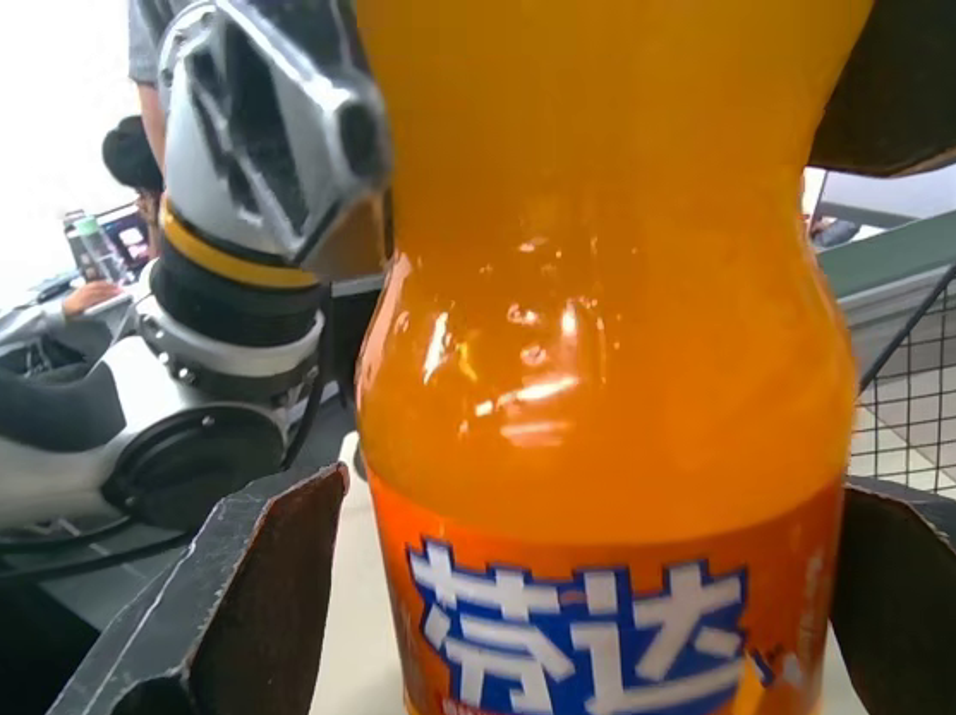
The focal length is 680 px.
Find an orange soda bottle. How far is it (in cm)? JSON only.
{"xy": [608, 384], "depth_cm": 5.9}
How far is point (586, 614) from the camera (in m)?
0.065
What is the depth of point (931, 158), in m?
0.071
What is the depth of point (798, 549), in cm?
6.6
